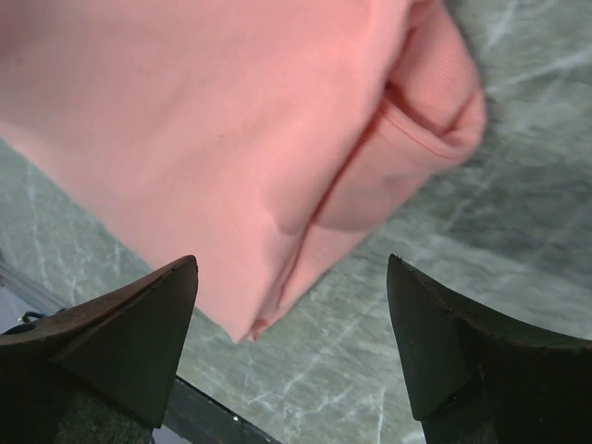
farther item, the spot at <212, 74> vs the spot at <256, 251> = spot at <256, 251>
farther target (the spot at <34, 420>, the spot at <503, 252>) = spot at <503, 252>
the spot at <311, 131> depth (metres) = 0.148
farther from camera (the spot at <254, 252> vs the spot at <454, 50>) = spot at <254, 252>
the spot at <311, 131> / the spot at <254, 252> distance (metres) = 0.075
